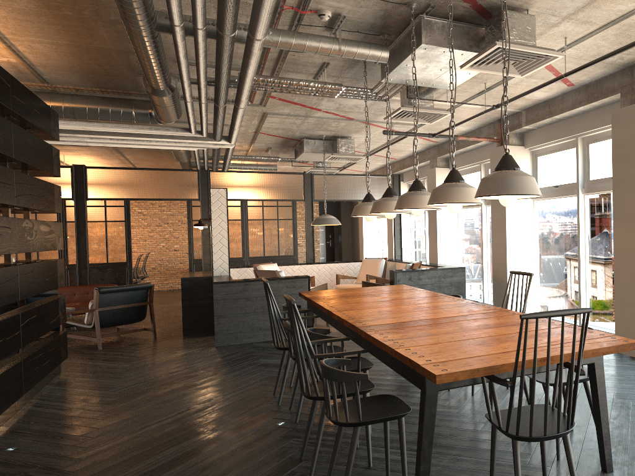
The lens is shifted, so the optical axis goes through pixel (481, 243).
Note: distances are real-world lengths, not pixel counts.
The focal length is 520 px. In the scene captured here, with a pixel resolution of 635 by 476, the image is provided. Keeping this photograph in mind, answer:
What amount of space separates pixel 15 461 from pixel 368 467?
229cm

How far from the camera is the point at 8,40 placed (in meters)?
4.38

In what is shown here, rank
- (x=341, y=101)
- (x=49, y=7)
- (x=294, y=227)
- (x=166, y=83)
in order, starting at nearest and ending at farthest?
(x=49, y=7) → (x=166, y=83) → (x=341, y=101) → (x=294, y=227)

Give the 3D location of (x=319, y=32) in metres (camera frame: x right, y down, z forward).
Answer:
(-1.38, -1.79, 4.37)

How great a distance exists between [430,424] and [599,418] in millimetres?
1031

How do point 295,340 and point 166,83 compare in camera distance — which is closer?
point 295,340

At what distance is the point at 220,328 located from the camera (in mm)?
6547

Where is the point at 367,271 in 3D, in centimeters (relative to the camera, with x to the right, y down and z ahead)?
(-223, 56, 1013)

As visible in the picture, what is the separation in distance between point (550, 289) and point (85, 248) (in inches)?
327

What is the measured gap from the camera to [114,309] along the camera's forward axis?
6.78 meters

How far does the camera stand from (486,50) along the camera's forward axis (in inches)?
151

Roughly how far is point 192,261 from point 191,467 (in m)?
9.05

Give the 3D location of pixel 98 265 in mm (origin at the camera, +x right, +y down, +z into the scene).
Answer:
(-7574, 443, 10208)

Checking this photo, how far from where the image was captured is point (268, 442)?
3.47 meters

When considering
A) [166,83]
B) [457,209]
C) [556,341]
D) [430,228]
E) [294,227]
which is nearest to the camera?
[556,341]

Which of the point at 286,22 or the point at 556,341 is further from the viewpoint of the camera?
the point at 286,22

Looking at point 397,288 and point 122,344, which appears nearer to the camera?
point 397,288

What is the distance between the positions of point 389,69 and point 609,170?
10.3ft

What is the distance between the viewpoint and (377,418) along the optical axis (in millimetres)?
2559

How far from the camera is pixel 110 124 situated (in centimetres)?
619

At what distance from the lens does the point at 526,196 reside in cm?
286

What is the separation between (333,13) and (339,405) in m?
2.95

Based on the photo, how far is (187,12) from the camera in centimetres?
392
